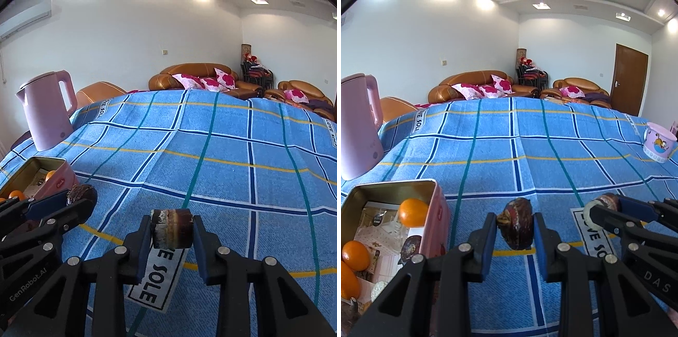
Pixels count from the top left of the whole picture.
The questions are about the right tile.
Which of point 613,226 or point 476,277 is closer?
point 476,277

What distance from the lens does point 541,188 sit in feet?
0.67

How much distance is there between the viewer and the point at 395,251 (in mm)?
121

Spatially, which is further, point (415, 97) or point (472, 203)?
point (415, 97)

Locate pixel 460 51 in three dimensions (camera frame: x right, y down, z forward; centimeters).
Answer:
(-88.4, -208.8, 216.5)

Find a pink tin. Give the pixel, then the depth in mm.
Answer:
(435,207), 131 mm

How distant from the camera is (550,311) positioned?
0.284 ft

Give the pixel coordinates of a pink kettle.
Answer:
(353, 127)

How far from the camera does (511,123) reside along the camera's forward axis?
343 mm

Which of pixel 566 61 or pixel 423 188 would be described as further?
pixel 566 61

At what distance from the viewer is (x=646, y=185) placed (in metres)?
0.20

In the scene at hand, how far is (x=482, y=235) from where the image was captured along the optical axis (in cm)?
8.8

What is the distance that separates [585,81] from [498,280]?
4.03m

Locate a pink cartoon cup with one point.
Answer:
(658,145)

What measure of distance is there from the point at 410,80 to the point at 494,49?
6.800ft

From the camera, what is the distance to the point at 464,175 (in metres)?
0.23

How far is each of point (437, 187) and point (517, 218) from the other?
8.6 cm

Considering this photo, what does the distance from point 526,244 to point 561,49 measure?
4.46 meters

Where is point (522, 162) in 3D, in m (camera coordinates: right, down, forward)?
(0.021, -0.010, 0.252)

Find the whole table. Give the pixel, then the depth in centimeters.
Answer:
(544, 161), 25.8 centimeters

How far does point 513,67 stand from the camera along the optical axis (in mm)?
3604

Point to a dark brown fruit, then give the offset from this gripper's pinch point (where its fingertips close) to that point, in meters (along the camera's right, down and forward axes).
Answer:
(517,224), offset (0.002, -0.003, -0.023)
